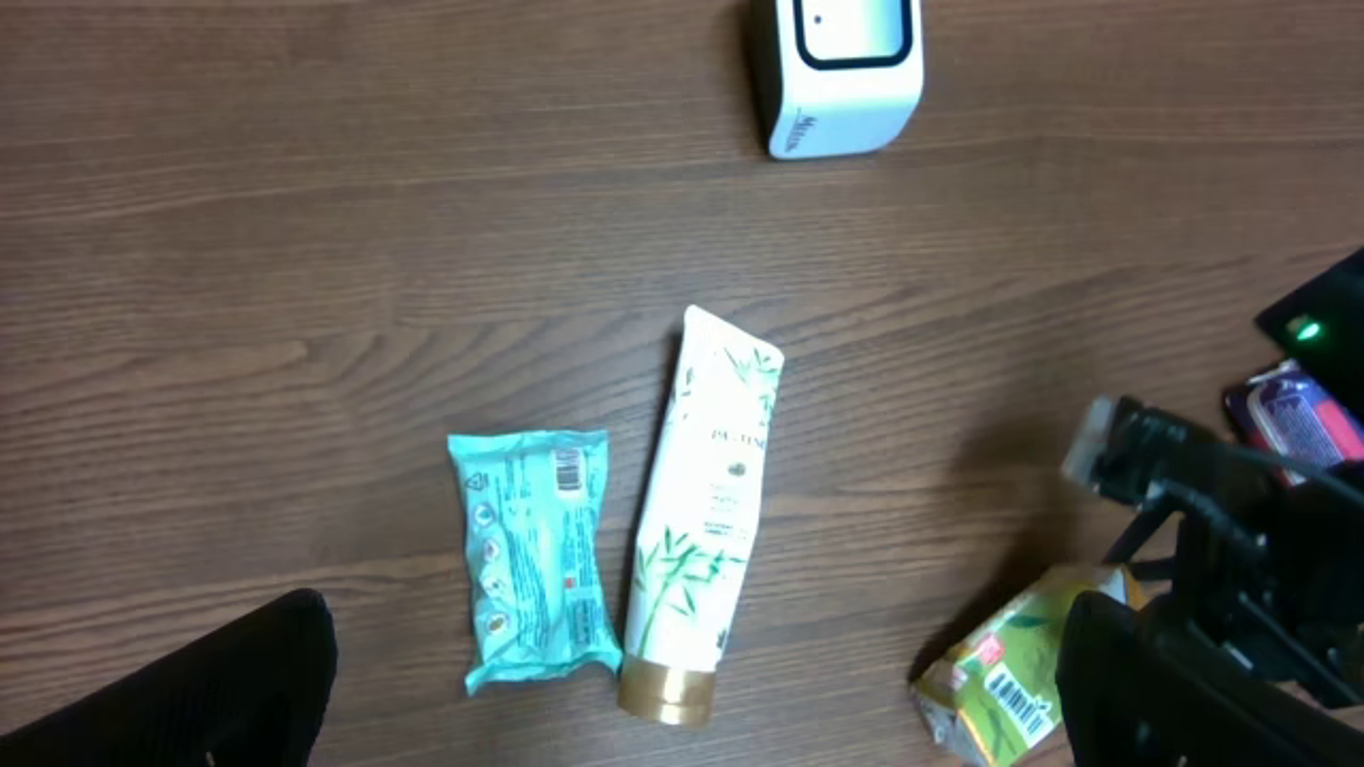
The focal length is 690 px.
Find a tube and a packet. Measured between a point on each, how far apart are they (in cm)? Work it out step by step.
Tube: pixel (704, 499), depth ≈ 36.4 cm
Packet: pixel (533, 476), depth ≈ 36.7 cm
Gap in the image plane ≈ 9.1 cm
Depth gap = 36.7 - 36.4 = 0.3 cm
Total distance = √(gap in the image plane² + depth gap²) = √(9.1² + 0.3²) = 9.1 cm
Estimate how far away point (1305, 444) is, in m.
0.429
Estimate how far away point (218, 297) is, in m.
0.373
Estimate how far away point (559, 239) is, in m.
0.413
